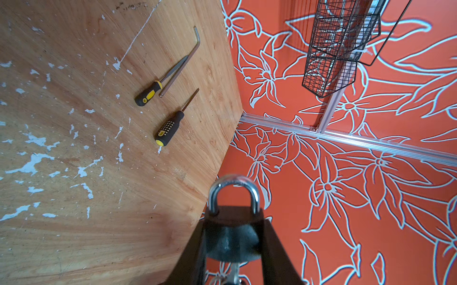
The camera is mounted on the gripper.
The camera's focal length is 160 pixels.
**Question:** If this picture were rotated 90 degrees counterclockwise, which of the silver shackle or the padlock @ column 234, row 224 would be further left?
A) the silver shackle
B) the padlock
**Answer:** A

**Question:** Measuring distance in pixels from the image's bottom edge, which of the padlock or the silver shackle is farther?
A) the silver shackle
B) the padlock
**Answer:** A

